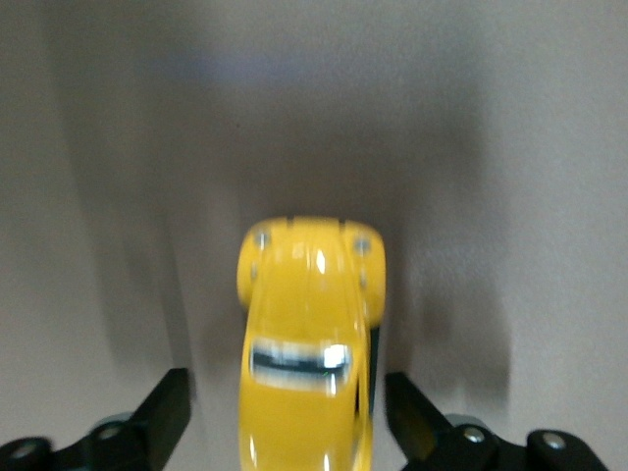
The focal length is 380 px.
Seen from the camera, the surface at <441, 248> lies at a depth of one hundred thirty-three millimetres.
Straight-line distance, the surface at <406, 138> to the surface at <468, 184>: twenty-six millimetres.
The surface at <406, 138> is at a depth of one hundred twenty-seven millimetres.
